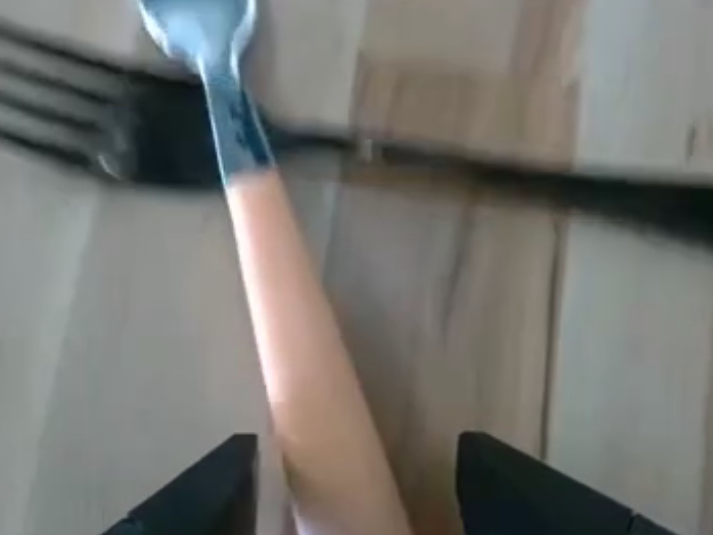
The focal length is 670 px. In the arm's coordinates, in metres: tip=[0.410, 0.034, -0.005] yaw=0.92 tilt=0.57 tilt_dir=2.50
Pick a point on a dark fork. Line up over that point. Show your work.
Dark fork: pixel (627, 181)
Going straight down, the gripper lands at: (365, 467)
Offset right in the image ≈ 0.051 m
Offset up in the image ≈ 0.053 m
Image right, in the arm's axes = (cos(yaw), sin(yaw)) = (cos(0.92), sin(0.92)) = (0.606, 0.796)
Image up, in the arm's axes = (-sin(yaw), cos(yaw)) = (-0.796, 0.606)
Move = offset right · image right + offset up · image up = 0.051 · (0.606, 0.796) + 0.053 · (-0.796, 0.606) = (-0.011, 0.073) m
New position = tip + move = (0.410, 0.034) + (-0.011, 0.073) = (0.399, 0.107) m
Distance to move = √((-0.011)² + 0.073²) = 0.074 m
Lined up before moving (within 0.02 m)? 0.074 ≥ 0.02, so no
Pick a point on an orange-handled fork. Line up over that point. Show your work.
Orange-handled fork: pixel (289, 365)
Going straight down, the gripper lands at: (365, 467)
Offset right in the image ≈ -0.013 m
Offset up in the image ≈ 0.015 m
Image right, in the arm's axes = (cos(yaw), sin(yaw)) = (cos(0.92), sin(0.92)) = (0.606, 0.796)
Image up, in the arm's axes = (-sin(yaw), cos(yaw)) = (-0.796, 0.606)
Move = offset right · image right + offset up · image up = -0.013 · (0.606, 0.796) + 0.015 · (-0.796, 0.606) = (-0.020, -0.001) m
New position = tip + move = (0.410, 0.034) + (-0.020, -0.001) = (0.390, 0.033) m
Distance to move = √((-0.020)² + (-0.001)²) = 0.02002 m
Lined up before moving (within 0.02 m)? 0.02002 ≥ 0.02, so no
